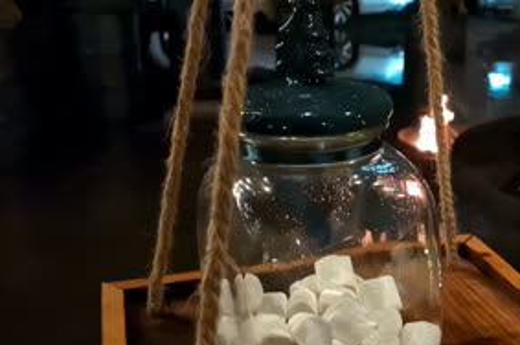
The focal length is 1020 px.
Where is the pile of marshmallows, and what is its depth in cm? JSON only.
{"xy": [320, 333], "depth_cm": 62.7}
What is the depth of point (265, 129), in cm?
61.3
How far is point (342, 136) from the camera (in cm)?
62.2
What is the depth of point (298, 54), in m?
0.64
